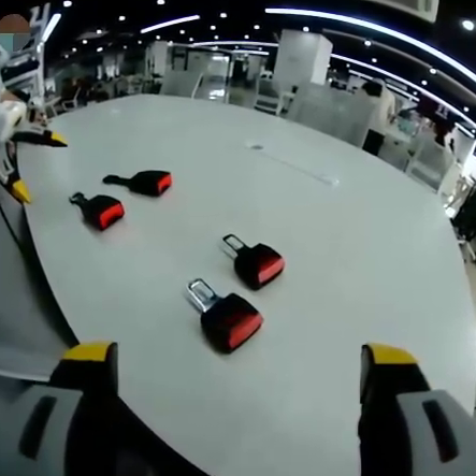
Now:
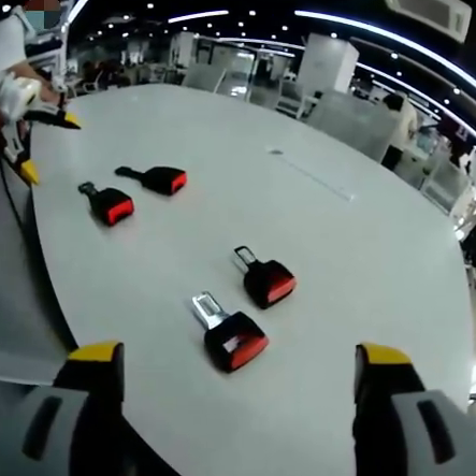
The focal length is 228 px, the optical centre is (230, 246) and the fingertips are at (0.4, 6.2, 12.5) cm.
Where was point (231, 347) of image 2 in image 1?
[227, 327]
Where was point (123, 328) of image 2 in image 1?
[120, 321]
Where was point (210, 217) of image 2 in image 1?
[196, 212]
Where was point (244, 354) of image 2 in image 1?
[240, 333]
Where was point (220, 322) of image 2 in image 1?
[214, 305]
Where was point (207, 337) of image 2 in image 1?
[203, 320]
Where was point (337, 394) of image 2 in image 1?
[340, 375]
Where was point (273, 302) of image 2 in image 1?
[264, 283]
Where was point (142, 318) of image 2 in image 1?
[138, 310]
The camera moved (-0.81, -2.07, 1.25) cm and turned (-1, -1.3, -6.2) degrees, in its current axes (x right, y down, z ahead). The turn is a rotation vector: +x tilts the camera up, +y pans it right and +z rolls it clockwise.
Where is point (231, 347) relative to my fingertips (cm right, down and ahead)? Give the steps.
Same point in image 1: (227, 327)
Lens distortion: too large to triangulate
Depth ~ 19.2 cm
Right of the camera ~ 0.1 cm
Down from the camera ~ 9.1 cm
Offset = (right, down, depth) - fingertips = (0.1, 9.1, 19.2) - (0.4, 6.2, 12.5) = (-0.3, 2.9, 6.7) cm
Is that point where the fingertips would close? no
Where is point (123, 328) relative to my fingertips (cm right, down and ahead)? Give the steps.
Same point in image 1: (120, 321)
Lens distortion: too large to triangulate
Depth ~ 20.7 cm
Right of the camera ~ -11.1 cm
Down from the camera ~ 8.4 cm
Offset = (right, down, depth) - fingertips = (-11.1, 8.4, 20.7) - (0.4, 6.2, 12.5) = (-11.5, 2.2, 8.2) cm
Is that point where the fingertips would close? no
